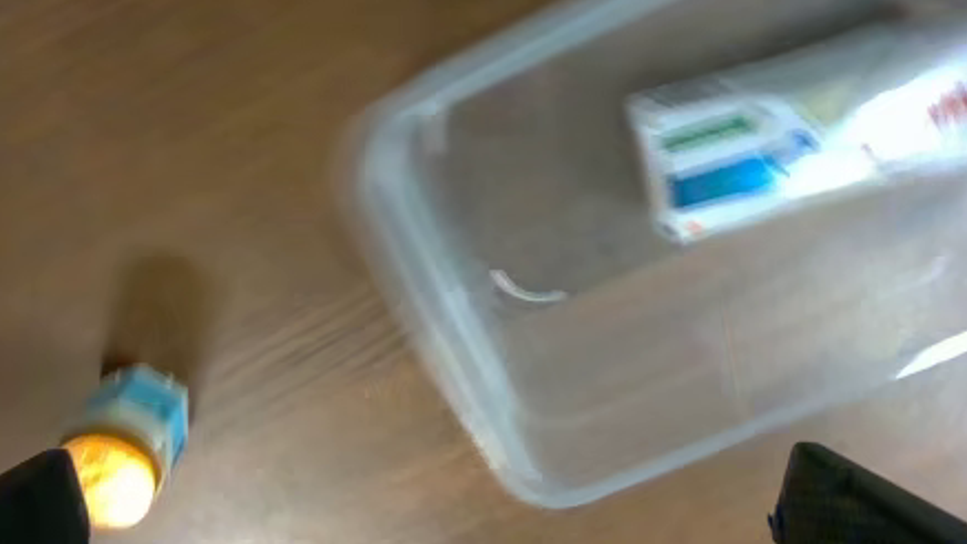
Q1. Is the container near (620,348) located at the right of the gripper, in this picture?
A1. yes

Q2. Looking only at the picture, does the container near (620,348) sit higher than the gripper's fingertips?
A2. yes

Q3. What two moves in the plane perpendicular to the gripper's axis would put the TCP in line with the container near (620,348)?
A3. 0.079 m right and 0.111 m down

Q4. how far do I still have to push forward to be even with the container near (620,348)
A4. 0.188 m

